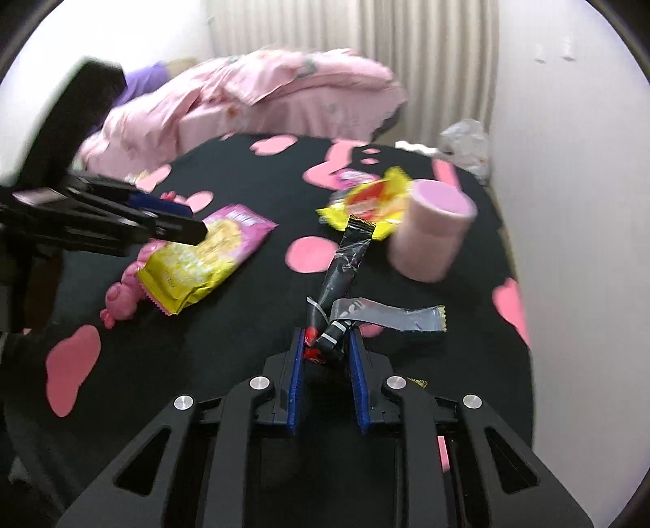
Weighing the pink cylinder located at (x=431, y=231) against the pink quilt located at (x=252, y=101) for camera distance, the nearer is the pink cylinder.
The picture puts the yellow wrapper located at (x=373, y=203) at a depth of 23.5 centimetres.
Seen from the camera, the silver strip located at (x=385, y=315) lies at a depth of 13.0 centimetres.
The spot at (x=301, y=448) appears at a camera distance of 10.9 centimetres.
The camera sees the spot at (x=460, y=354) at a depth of 14.7 centimetres.
